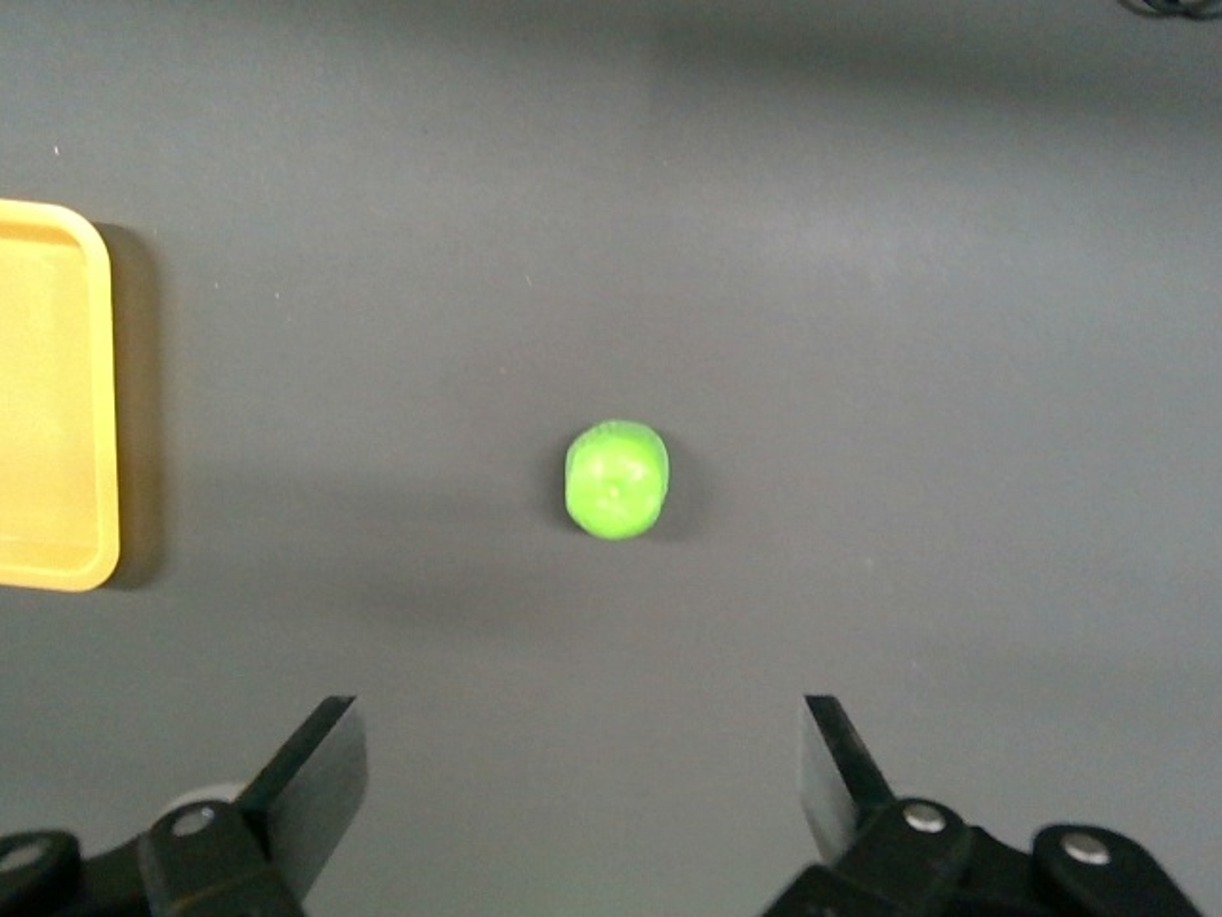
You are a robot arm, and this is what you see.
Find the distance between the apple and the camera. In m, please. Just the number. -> 0.445
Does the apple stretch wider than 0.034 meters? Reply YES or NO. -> YES
